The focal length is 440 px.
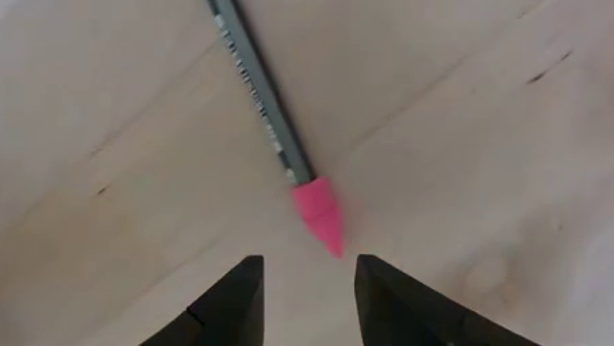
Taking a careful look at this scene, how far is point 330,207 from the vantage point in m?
0.14

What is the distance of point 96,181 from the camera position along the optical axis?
0.467 ft

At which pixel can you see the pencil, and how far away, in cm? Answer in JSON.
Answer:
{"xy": [252, 76], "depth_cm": 13.0}

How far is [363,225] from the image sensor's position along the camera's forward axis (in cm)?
14.2

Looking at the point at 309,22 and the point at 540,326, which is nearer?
the point at 309,22

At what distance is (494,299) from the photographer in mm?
146

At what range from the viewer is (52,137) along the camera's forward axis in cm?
13.9

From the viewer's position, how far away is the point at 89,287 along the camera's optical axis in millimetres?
154

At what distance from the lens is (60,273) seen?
15.3 cm

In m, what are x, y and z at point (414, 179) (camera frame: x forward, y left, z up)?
(0.137, -0.032, -0.002)

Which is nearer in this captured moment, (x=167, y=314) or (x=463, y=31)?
(x=463, y=31)

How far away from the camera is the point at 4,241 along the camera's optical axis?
0.494 feet

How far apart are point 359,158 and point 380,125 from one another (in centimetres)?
1.2

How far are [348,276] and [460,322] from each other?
0.256 feet

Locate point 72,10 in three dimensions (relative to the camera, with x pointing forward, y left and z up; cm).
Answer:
(12.8, 7.0, 4.9)

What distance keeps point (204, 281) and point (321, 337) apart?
1.81 inches

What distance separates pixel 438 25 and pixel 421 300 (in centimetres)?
7.9
